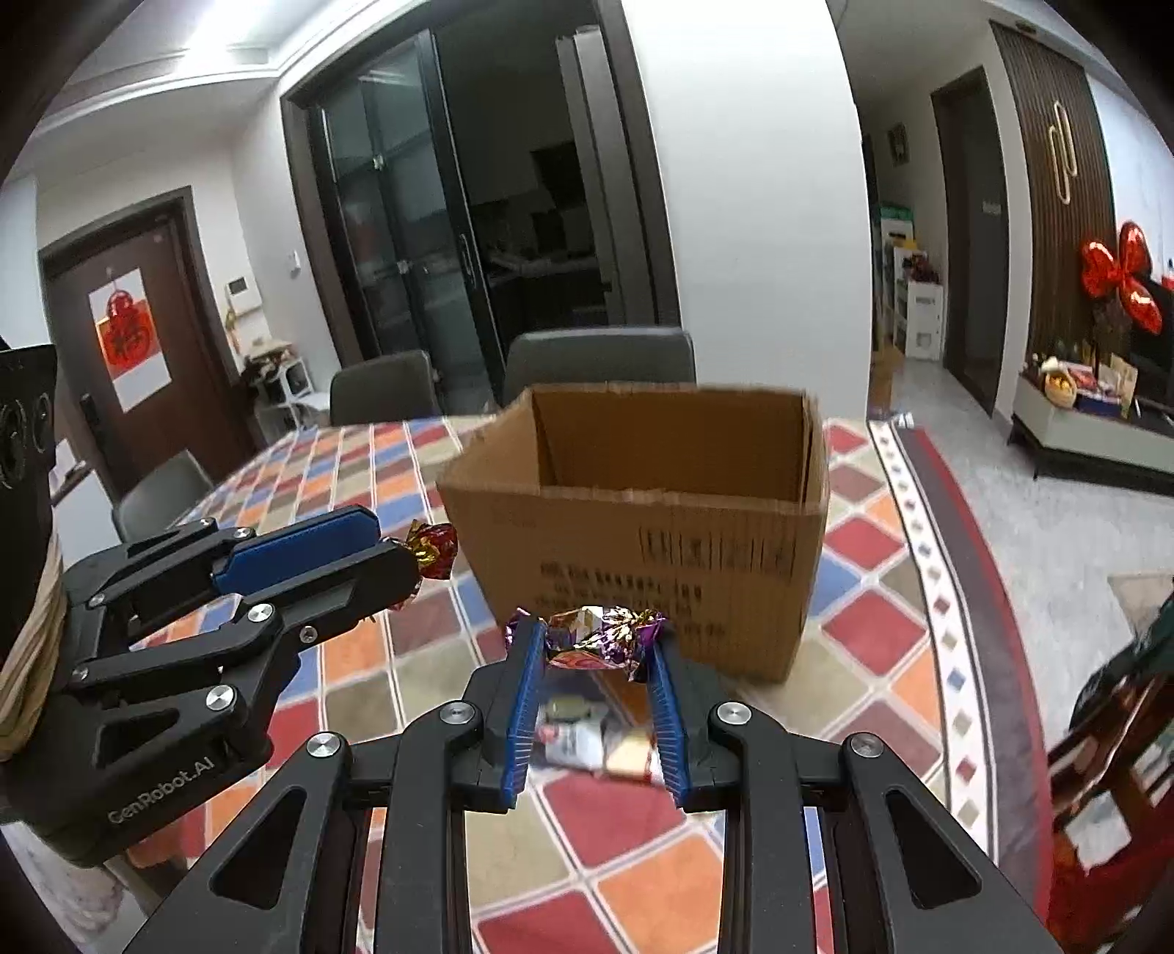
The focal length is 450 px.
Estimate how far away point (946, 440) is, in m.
1.732
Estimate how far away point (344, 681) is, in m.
0.335
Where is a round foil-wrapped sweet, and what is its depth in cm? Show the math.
Position in the image: (588, 637)
Opposite edges: (545, 634), (651, 645)
Apparent span = sqrt((651 - 545)^2 + (645 - 634)^2) = 107 px
Actual span: about 2.8 cm
Depth = focal length * actual span / apparent span = 450 * 2.8 / 107 = 11.8 cm
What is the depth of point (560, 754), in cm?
25.3
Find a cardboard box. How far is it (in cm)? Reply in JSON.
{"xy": [682, 501], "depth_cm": 21.4}
